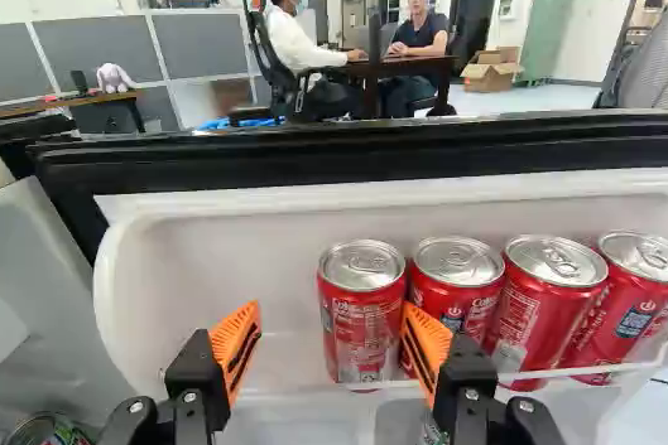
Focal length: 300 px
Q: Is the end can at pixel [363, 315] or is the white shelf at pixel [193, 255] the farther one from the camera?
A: white shelf
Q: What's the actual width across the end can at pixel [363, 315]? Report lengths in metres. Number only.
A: 0.050
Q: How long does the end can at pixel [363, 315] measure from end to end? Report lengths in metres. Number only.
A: 0.099
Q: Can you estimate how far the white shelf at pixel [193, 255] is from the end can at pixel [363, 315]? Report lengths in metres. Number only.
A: 0.126
